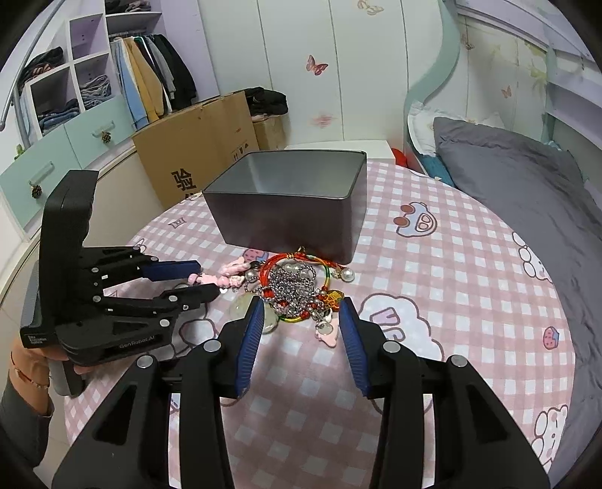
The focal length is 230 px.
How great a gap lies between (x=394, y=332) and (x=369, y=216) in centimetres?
13.5

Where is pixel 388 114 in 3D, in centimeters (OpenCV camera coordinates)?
(51.3, -76.8, 113.9)

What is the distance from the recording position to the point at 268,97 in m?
0.989

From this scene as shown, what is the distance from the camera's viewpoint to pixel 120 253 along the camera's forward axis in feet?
0.554

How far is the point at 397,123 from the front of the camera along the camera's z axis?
3.818 feet

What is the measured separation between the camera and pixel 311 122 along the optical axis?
4.169ft

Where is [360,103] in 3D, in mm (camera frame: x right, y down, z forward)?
(346, -818, 1130)

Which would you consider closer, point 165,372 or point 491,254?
point 165,372

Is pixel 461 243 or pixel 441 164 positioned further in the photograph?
pixel 441 164

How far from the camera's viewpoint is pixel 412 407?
4.6cm

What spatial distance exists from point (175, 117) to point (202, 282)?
74.5 cm

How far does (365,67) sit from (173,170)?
3.653 ft

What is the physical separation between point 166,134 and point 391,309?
3.017ft

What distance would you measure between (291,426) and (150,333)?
0.336 feet

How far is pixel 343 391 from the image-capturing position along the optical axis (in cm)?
12.5

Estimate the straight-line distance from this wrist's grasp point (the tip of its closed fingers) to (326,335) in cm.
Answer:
4.0

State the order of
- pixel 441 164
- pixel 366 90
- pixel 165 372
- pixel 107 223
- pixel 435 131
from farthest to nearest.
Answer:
pixel 366 90 > pixel 435 131 > pixel 441 164 > pixel 107 223 > pixel 165 372

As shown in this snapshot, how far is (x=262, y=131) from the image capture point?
1.039 m

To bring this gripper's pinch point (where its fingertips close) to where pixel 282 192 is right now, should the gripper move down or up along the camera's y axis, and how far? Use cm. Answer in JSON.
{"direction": "up", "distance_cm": 7.8}

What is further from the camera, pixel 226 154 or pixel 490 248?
pixel 226 154

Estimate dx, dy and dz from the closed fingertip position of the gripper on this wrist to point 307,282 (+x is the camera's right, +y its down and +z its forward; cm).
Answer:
(0.5, -0.7, 5.6)

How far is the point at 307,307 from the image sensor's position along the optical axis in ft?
0.552

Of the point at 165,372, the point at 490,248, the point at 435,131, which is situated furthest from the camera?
the point at 435,131

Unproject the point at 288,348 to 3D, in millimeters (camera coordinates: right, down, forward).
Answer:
(-9, 73, 153)

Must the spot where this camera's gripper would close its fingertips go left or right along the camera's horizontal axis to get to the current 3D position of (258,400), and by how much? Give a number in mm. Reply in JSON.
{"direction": "left", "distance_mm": 28}

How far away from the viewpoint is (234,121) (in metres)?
0.807

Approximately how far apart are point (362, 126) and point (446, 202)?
47.17 inches
